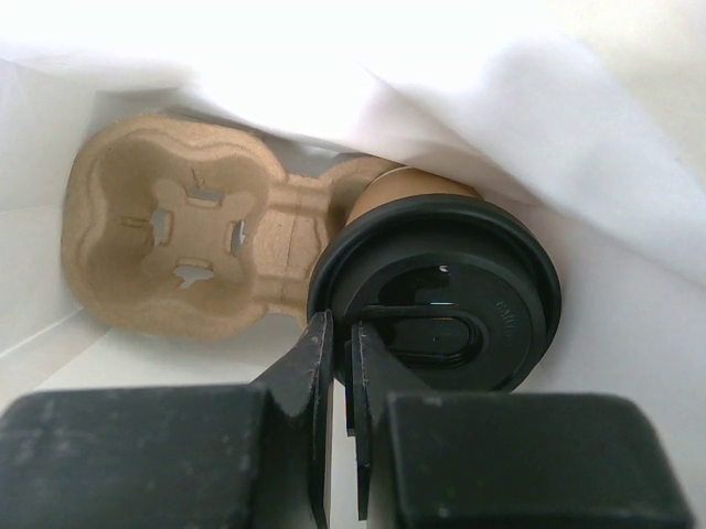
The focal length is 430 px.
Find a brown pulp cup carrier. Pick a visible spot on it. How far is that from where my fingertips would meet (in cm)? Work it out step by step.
Where the fingertips would meet: pixel (346, 316), depth ≈ 14.9 cm
Brown pulp cup carrier: pixel (241, 219), depth ≈ 23.8 cm
Forward = object depth − fingertip depth = 23.8 − 14.9 = 8.9 cm
Right of the fingertips ≈ -6.0 cm
Down from the fingertips ≈ -4.2 cm
Straight-line distance = √(forward² + right² + down²) = √(8.9² + (-6.0)² + (-4.2)²) = 11.5 cm
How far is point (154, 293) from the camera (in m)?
0.237
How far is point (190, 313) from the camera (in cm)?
23.9
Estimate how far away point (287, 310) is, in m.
0.238
